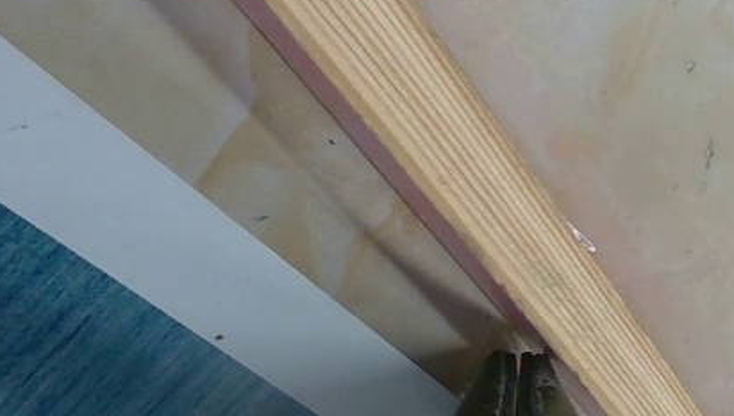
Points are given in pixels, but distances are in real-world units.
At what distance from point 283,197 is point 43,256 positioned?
0.108ft

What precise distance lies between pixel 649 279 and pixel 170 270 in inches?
3.79

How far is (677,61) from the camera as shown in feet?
0.478

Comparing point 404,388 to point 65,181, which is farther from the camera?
point 404,388

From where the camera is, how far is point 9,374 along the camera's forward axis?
0.117 m

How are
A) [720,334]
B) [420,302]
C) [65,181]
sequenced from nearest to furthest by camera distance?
[65,181] → [420,302] → [720,334]

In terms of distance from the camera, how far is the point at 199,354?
0.123 m

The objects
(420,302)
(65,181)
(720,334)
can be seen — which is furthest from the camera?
(720,334)

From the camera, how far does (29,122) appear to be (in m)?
0.110

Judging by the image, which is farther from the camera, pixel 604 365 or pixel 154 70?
pixel 604 365

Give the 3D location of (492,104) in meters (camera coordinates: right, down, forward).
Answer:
(0.022, -0.018, 0.134)

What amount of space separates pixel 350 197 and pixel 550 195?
0.132 ft

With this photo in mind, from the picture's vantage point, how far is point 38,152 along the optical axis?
11.0 centimetres

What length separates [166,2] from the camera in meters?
0.112

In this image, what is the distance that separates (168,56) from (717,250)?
119 millimetres

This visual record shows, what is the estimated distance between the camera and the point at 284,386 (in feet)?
0.425

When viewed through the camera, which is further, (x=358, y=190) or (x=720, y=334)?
(x=720, y=334)

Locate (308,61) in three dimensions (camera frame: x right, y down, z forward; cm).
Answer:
(-0.8, -2.1, 11.7)

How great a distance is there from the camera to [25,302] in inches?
4.50

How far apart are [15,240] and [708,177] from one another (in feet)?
0.415

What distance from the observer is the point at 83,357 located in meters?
0.119

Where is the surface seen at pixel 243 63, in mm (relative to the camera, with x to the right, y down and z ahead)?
(-17, -20, 117)
